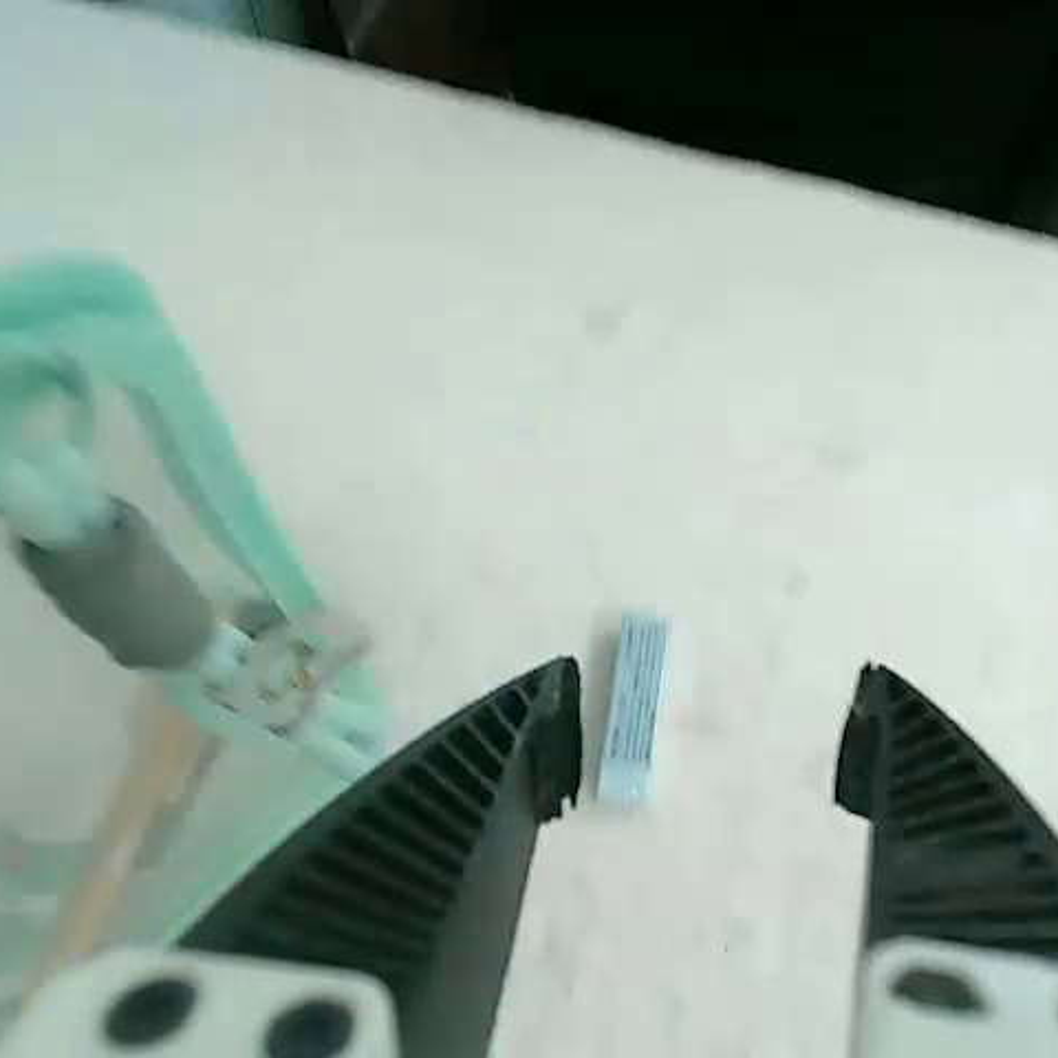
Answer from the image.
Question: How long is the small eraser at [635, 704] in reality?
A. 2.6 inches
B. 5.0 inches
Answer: A.

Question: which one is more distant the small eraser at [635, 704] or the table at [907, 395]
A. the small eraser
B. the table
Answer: B.

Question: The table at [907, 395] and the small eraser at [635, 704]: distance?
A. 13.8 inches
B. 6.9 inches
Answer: B.

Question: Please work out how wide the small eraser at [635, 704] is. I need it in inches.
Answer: 0.7 inches.

